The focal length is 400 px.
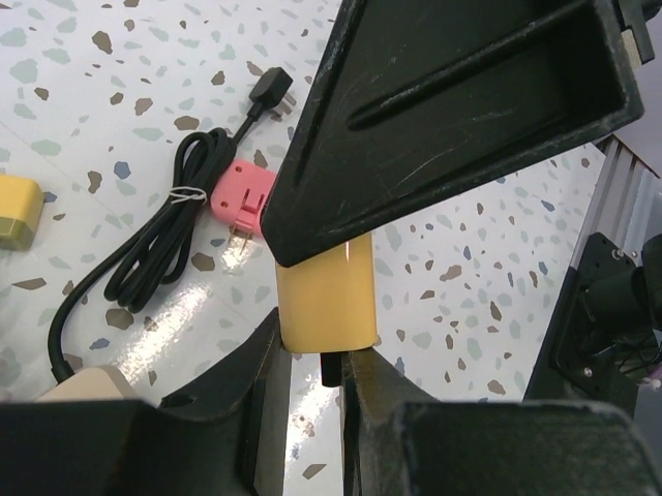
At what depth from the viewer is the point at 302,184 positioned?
9.4 centimetres

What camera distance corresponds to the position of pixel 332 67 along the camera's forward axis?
8.7cm

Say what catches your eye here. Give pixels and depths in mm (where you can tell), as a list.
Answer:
- coiled black cable [156,243]
- yellow plug [326,295]: 105 mm

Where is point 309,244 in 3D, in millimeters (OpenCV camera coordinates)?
(-7, -2, 96)

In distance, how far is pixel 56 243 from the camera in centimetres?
28.4

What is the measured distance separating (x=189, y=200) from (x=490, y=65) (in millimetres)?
250

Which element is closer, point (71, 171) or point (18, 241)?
point (18, 241)

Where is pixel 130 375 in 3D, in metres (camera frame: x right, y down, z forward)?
(-0.142, 0.085, 0.274)

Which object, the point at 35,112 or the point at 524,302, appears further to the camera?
the point at 524,302

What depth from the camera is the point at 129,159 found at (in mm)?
325

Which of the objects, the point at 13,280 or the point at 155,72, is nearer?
the point at 13,280

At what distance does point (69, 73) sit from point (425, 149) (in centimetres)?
36.4

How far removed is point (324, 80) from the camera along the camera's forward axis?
0.288 ft

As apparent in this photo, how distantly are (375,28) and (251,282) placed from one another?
0.264 m

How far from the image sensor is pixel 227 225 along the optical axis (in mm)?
336

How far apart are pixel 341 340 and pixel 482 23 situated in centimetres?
7.9

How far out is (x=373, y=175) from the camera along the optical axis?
0.091 metres

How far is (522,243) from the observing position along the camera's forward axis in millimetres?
458
